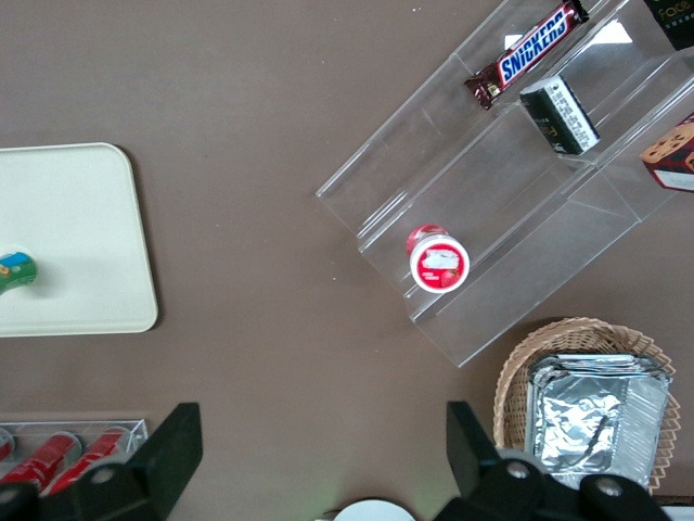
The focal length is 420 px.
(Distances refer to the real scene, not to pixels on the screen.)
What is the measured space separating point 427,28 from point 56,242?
571mm

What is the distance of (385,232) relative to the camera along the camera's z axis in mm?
477

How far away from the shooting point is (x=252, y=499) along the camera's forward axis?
2.255 ft

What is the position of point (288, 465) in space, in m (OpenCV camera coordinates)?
(-0.101, 0.327, 0.666)

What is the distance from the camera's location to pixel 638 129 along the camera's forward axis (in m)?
0.38

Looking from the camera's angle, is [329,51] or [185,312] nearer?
[329,51]

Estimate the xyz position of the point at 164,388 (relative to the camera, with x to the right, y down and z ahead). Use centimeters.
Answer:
(-28.8, 19.5, 63.8)

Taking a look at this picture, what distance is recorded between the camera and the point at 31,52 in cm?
51.9

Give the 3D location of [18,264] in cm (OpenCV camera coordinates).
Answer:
(-45.7, 0.4, 56.7)

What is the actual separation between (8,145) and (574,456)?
886 millimetres

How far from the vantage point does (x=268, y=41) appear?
50.5cm

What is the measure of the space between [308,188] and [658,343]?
53.8cm

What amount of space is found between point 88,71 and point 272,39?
239 millimetres

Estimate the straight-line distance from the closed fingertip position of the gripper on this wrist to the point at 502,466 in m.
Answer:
0.07

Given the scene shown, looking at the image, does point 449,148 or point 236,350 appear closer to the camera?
point 449,148

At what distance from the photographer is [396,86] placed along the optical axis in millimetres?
512

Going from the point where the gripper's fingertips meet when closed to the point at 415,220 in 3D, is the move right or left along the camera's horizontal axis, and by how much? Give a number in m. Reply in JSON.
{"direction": "right", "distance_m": 0.082}

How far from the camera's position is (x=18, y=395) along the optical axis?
0.65 m

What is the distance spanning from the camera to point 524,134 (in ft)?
1.46

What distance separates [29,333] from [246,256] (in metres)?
0.36

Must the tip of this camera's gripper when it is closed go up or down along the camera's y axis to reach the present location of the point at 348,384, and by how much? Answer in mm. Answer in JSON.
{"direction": "down", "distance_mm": 131}

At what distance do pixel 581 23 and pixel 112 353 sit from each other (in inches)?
29.52

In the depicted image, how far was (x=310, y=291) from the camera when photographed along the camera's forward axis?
0.59m

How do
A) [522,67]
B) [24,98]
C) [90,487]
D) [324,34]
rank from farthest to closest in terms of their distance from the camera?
[24,98] > [324,34] > [522,67] > [90,487]

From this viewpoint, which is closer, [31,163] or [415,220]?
[415,220]

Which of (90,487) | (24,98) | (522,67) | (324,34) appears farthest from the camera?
(24,98)

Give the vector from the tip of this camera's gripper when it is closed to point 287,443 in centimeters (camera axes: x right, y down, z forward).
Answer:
(-9.1, 23.4, 50.1)
